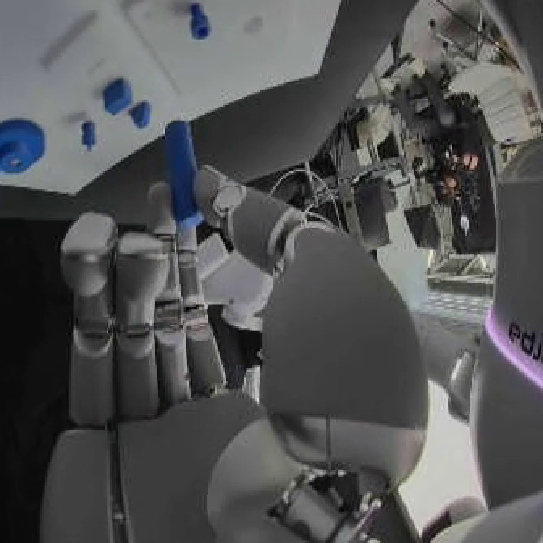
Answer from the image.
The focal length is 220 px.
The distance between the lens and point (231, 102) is 0.239 m.
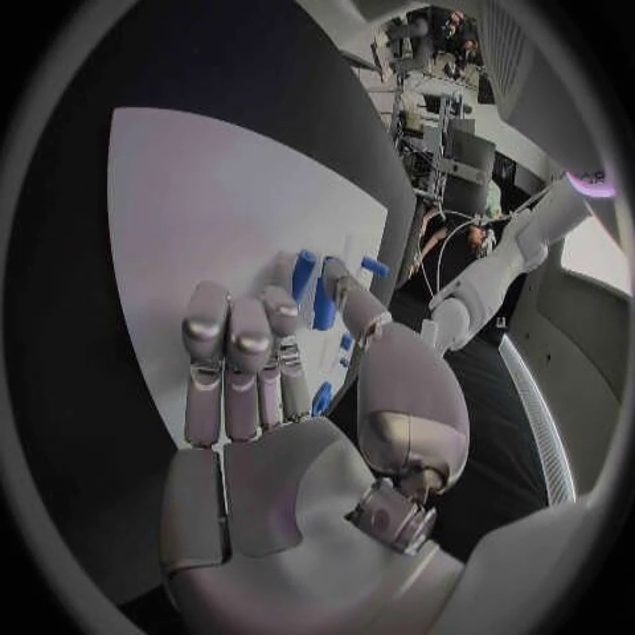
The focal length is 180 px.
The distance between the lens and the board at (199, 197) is 0.078 m.
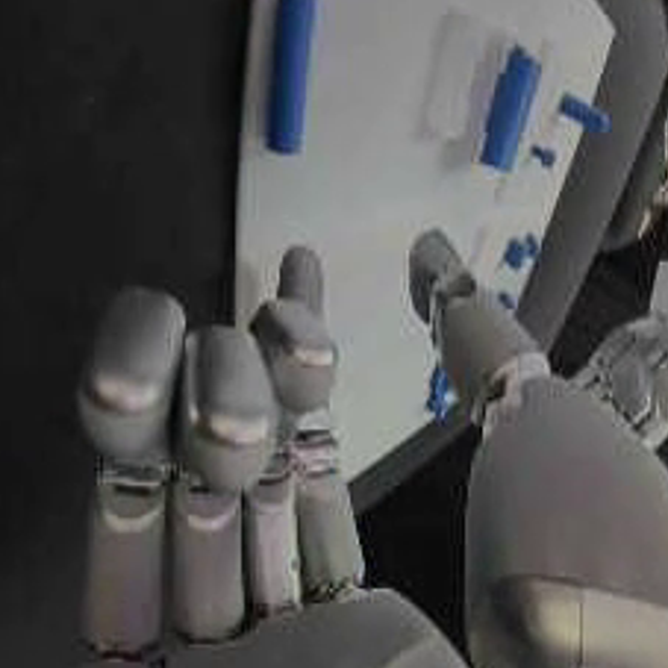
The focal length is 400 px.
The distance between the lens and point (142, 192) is 0.142 m.
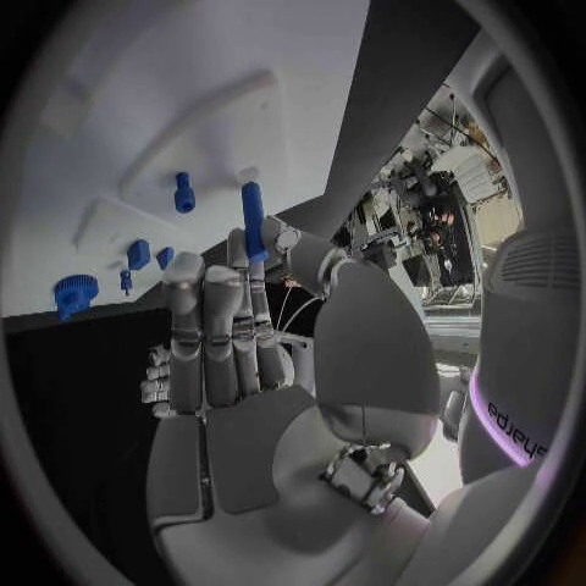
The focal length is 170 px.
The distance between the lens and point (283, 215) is 0.240 m.
